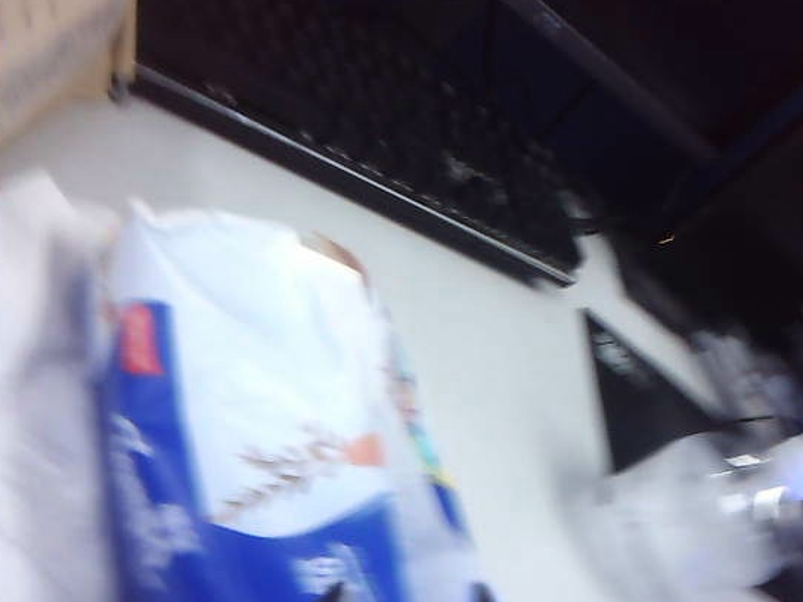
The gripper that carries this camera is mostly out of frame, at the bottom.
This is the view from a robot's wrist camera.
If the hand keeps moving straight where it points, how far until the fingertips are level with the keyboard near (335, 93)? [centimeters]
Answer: 35.6
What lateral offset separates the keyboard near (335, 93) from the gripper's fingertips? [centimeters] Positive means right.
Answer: -7.8
